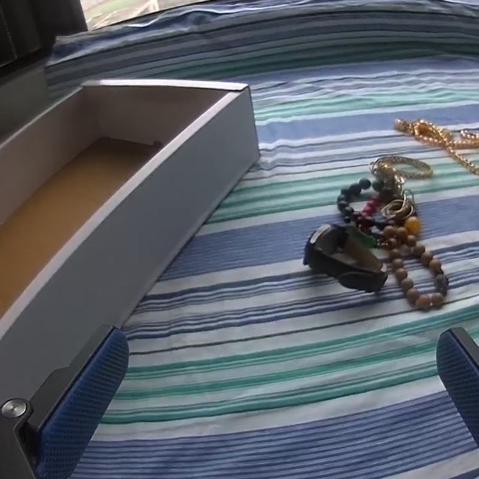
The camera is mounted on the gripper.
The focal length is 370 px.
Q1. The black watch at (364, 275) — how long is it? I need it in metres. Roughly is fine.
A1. 0.07

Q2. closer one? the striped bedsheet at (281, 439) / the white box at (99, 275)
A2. striped bedsheet

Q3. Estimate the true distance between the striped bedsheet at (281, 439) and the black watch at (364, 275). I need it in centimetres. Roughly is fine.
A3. 15

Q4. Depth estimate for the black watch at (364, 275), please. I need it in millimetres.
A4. 295

